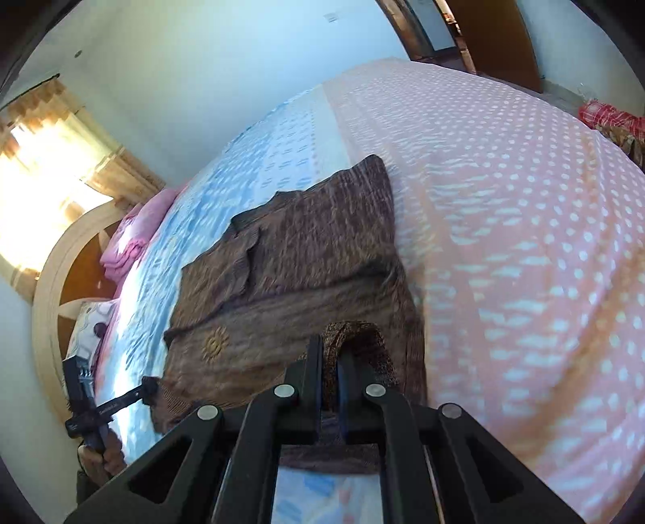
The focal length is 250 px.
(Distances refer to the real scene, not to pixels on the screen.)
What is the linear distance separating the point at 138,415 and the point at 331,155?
642 millimetres

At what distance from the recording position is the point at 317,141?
496 millimetres

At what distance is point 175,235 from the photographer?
73.8cm

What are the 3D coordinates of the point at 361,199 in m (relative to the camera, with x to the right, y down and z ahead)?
(0.043, -0.093, 0.283)

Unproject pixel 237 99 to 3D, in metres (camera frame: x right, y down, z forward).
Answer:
(-0.797, -1.618, 1.711)

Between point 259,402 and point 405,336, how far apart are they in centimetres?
13.7

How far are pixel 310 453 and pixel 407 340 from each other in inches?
4.85

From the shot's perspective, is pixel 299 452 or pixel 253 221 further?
pixel 253 221

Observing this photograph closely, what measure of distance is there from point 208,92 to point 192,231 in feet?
6.361

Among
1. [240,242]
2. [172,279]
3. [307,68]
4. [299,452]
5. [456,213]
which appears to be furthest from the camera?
[307,68]

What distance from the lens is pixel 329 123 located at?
530 millimetres

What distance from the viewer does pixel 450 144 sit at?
0.871ft

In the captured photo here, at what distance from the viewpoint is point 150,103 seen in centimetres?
149.6

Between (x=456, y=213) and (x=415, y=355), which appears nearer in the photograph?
(x=415, y=355)

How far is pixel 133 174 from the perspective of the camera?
1.434m

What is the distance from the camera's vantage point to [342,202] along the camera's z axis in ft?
0.982

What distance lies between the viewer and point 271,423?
60 millimetres

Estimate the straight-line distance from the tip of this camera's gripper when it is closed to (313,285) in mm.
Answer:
134

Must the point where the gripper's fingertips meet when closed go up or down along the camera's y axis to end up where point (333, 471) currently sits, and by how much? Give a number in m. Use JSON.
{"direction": "down", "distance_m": 0.119}

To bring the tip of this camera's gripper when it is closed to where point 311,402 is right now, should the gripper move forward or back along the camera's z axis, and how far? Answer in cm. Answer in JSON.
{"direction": "back", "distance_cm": 5.5}

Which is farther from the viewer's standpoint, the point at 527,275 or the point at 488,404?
the point at 527,275

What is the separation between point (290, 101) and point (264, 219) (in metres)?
1.080

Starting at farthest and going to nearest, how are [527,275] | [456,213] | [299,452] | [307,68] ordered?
[307,68]
[456,213]
[299,452]
[527,275]

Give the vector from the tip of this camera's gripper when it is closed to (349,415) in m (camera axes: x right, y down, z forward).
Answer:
(0.006, 0.006, -0.061)

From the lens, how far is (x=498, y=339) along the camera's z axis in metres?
0.142

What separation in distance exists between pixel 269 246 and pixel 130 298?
80.8cm

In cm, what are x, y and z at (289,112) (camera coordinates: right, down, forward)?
(-15.4, -70.2, 87.6)
